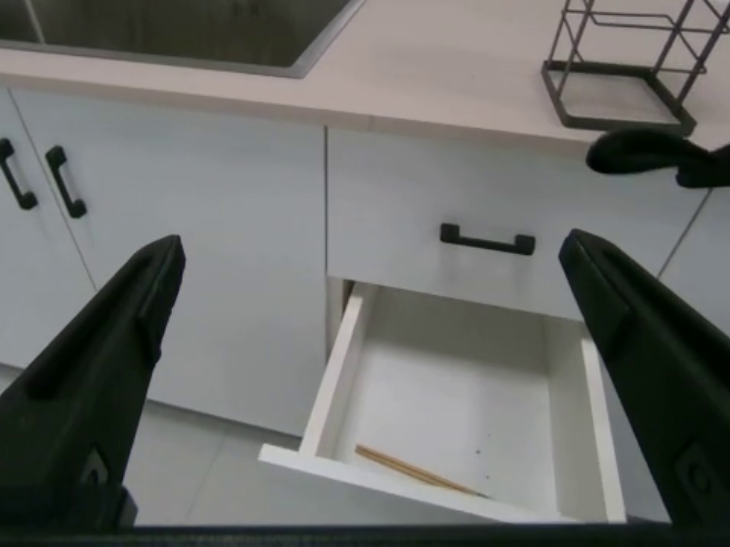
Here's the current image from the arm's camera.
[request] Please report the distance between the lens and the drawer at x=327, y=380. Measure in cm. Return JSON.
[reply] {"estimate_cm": 58.7}
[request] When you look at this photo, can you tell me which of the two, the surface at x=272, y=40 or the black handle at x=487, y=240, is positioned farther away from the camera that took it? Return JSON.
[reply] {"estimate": "surface at x=272, y=40"}
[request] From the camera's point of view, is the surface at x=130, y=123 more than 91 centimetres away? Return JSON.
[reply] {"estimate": false}
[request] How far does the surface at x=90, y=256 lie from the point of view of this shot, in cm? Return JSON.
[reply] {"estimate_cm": 72.9}
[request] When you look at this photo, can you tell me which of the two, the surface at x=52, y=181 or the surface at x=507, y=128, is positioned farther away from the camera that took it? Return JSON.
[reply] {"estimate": "surface at x=52, y=181"}
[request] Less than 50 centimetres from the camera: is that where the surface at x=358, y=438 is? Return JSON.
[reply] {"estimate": false}
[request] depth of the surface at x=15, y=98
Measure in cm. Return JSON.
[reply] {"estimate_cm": 58.1}
